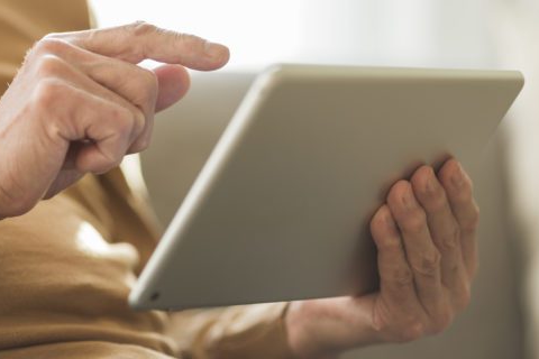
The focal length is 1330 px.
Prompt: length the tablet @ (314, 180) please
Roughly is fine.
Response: 0.26m

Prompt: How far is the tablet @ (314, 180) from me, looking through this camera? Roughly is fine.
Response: 0.76m

